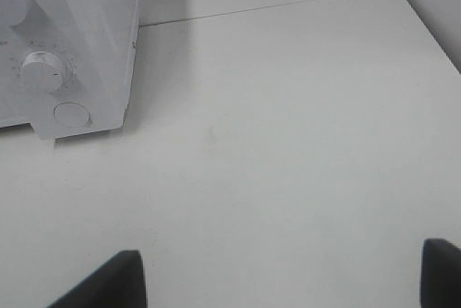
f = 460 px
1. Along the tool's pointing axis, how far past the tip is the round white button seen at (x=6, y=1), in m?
0.31 metres
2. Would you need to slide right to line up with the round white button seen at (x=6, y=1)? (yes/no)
no
